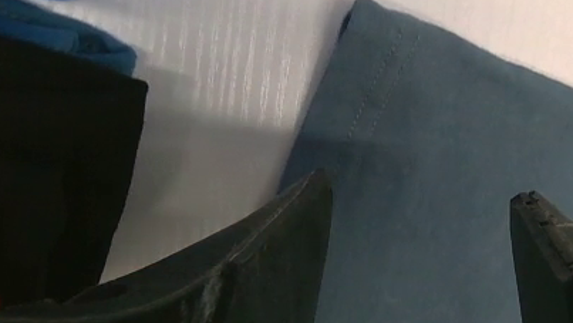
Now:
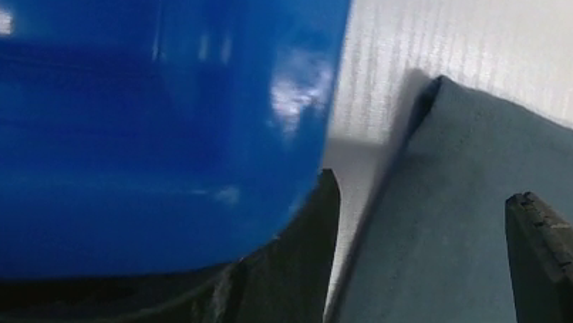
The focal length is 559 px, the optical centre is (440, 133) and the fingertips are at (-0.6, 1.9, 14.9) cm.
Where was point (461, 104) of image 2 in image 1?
[380, 22]
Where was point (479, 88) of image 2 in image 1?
[402, 10]
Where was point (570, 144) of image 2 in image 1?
[512, 76]
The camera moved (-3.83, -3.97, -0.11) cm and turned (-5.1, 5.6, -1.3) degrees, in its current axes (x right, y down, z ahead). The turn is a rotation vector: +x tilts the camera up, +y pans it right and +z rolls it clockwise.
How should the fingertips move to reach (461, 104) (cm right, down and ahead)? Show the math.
Same point in image 1: (380, 22)
Lens distortion: small
Without the rotation = (380, 22) rotated by (5.1, -5.6, 1.3) degrees = (325, -35)
Shift in y = -35 - 104 = -139 px
Pixels from centre = -35 - 133 = -168 px
Depth = (focal length · move down - pixels from centre · move ahead) / shift = (559 · (-3.97) - (-168) · (-0.11)) / (-139) = (-2219.23 - 18.48) / (-139) = -2237.71 / (-139) = 16.1 cm
Right of the camera = (x - centre x) · depth / focal length = (461 - 440) · 16.1 / 559 = 0.6 cm
Down from the camera = (y - centre y) · depth / focal length = (104 - 133) · 16.1 / 559 = -0.8 cm
Offset = (right, down, depth) - fingertips = (0.6, -0.8, 16.1) - (-0.6, 1.9, 14.9) = (1.2, -2.7, 1.2) cm
Would closing now pinch that exact spot? no
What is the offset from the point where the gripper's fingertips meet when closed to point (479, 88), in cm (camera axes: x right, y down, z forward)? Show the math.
Same point in image 1: (402, 10)
Lens distortion: small
Without the rotation = (402, 10) rotated by (5.1, -5.6, 1.3) degrees = (348, -47)
Shift in y = -47 - 88 = -135 px
Pixels from centre = -47 - 133 = -180 px
Depth = (focal length · move down - pixels from centre · move ahead) / shift = (559 · (-3.97) - (-180) · (-0.11)) / (-135) = (-2219.23 - 19.8) / (-135) = -2239.03 / (-135) = 16.6 cm
Right of the camera = (x - centre x) · depth / focal length = (479 - 440) · 16.6 / 559 = 1.2 cm
Down from the camera = (y - centre y) · depth / focal length = (88 - 133) · 16.6 / 559 = -1.3 cm
Offset = (right, down, depth) - fingertips = (1.2, -1.3, 16.6) - (-0.6, 1.9, 14.9) = (1.8, -3.2, 1.7) cm
Would closing now pinch that exact spot? no
